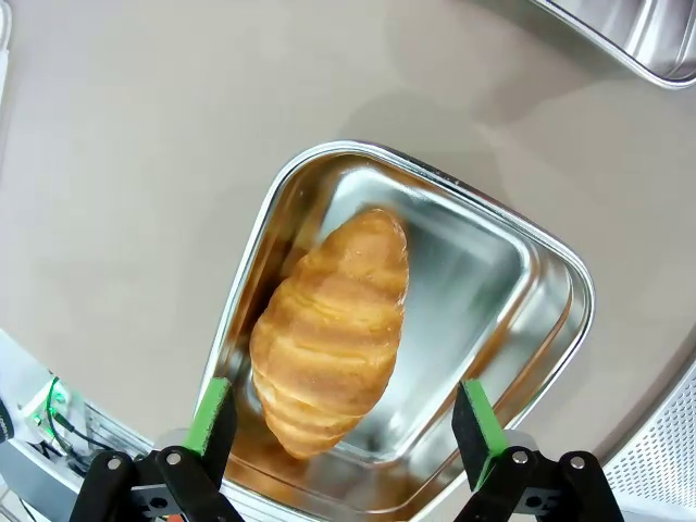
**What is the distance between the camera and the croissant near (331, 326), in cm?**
16.3 centimeters

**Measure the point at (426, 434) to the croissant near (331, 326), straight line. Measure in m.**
0.103 meters

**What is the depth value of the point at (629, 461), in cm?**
21.6 centimeters

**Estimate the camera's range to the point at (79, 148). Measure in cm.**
18.8 centimeters

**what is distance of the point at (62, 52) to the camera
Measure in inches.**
6.6 inches

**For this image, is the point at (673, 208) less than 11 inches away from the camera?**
yes

